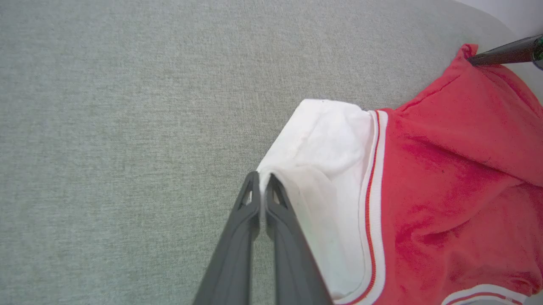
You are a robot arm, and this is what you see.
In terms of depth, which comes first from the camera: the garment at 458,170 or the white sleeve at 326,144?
the white sleeve
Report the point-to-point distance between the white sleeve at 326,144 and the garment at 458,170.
134 mm
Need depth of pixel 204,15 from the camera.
188 mm
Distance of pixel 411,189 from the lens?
166 mm
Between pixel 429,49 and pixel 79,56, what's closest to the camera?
pixel 79,56
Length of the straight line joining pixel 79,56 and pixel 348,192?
219 mm
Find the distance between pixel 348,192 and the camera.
151 mm
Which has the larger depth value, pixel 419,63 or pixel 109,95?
pixel 419,63
